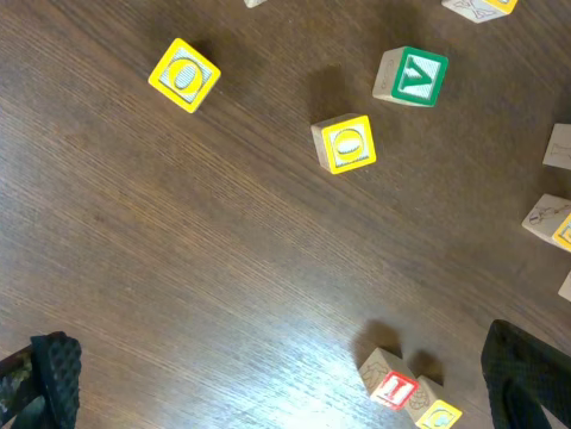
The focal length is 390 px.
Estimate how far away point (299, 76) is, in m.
0.255
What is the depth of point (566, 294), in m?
0.323
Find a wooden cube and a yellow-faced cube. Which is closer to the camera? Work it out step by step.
Wooden cube: pixel (560, 221), depth ~ 27.7 cm
Yellow-faced cube: pixel (186, 75), depth ~ 21.8 cm
Compare the depths: 21.8 < 27.7
Closer: yellow-faced cube
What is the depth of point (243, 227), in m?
0.280
